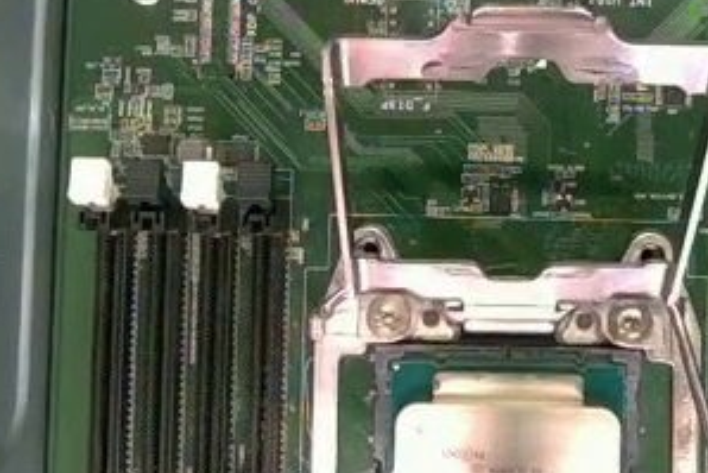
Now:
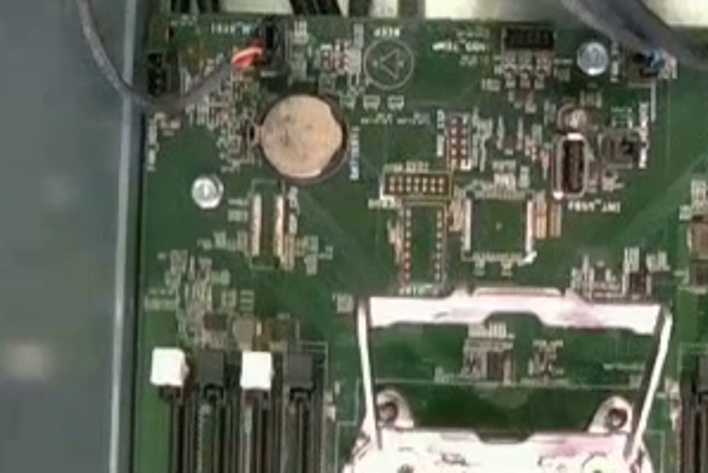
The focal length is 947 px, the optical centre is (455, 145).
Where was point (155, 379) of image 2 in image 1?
[74, 197]
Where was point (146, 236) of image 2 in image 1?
[71, 43]
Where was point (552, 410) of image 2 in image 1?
[571, 244]
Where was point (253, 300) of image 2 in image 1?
[202, 118]
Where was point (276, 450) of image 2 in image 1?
[229, 294]
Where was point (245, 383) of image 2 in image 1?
[188, 203]
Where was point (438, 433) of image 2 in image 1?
[430, 266]
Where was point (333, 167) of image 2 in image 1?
out of view
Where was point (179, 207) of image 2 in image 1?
[113, 6]
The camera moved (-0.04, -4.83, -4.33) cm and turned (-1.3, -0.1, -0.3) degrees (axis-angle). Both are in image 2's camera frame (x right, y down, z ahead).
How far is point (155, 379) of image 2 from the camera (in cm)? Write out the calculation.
Same point in image 1: (74, 197)
Lens distortion: small
Corrected for the turn = (74, 197) rotated by (1.3, 0.1, 0.3) degrees = (76, 173)
Shift in y = 173 - 379 = -206 px
Pixels from centre = 173 - 145 = 28 px
Depth = (focal length * move down - pixels from centre * move ahead) / shift = (947 * (-4.83) - 28 * (-4.33)) / (-206) = (-4574.01 - (-121.24)) / (-206) = -4452.77 / (-206) = 21.6 cm
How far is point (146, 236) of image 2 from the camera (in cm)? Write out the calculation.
Same point in image 1: (71, 43)
Lens distortion: small
Corrected for the turn = (71, 43) rotated by (1.3, 0.1, 0.3) degrees = (72, 19)
Shift in y = 19 - 236 = -217 px
Pixels from centre = 19 - 145 = -126 px
Depth = (focal length * move down - pixels from centre * move ahead) / shift = (947 * (-4.83) - (-126) * (-4.33)) / (-217) = (-4574.01 - 545.58) / (-217) = -5119.59 / (-217) = 23.6 cm
